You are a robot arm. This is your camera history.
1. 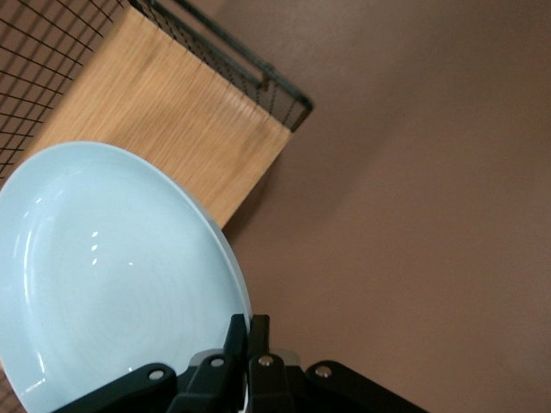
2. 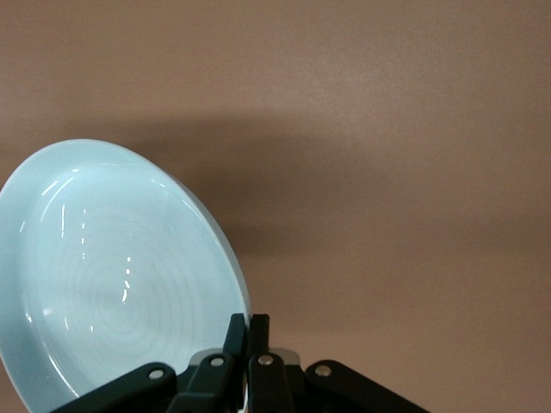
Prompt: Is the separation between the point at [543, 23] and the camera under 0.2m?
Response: No.

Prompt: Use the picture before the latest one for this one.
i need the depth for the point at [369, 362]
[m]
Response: 0.453

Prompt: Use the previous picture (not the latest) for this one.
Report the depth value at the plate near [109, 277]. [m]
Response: 0.172

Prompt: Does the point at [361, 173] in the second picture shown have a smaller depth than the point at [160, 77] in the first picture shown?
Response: No.

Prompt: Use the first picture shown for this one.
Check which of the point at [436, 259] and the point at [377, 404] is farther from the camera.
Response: point at [436, 259]

